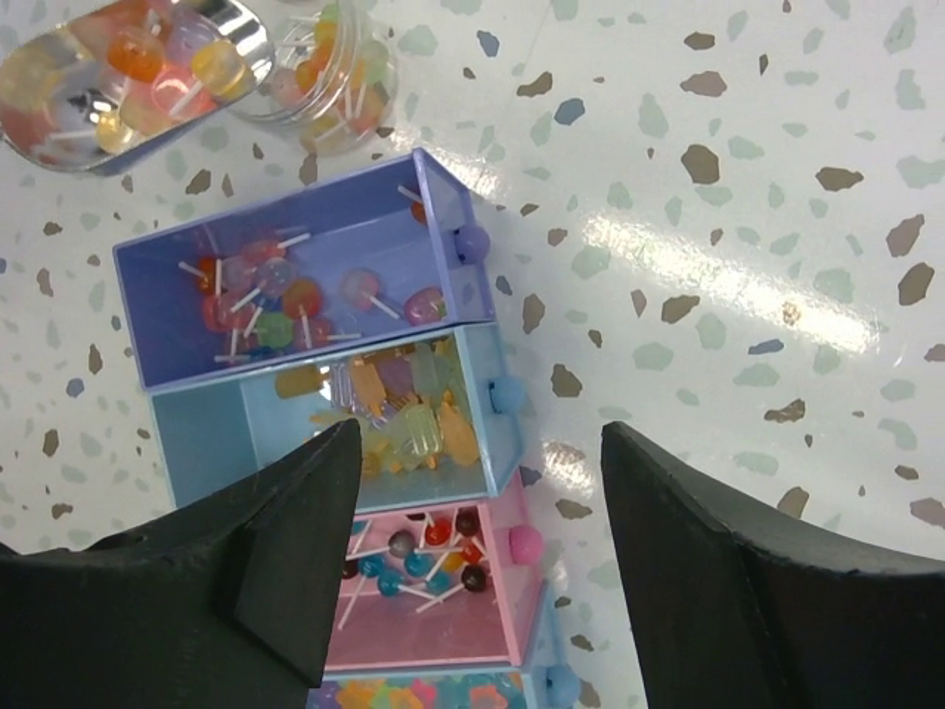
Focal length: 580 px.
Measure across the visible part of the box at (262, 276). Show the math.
True span ≈ 17.9 cm
Edge pixels: (125, 307), (480, 229)
Span in pixels = √((480 - 125)² + (307 - 229)²) = 363 px
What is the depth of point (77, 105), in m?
0.234
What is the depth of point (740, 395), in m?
0.290
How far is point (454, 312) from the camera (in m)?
0.242
